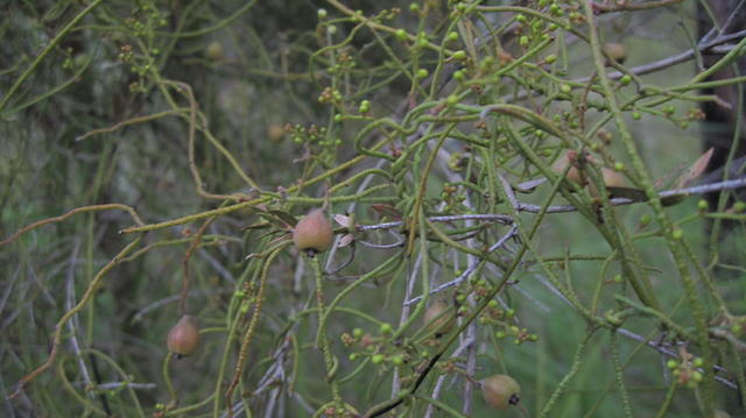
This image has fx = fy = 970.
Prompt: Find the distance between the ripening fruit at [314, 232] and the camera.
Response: 26.3 cm

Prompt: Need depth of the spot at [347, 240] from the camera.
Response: 27.4 cm

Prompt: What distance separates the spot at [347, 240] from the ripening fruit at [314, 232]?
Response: 1.5 cm

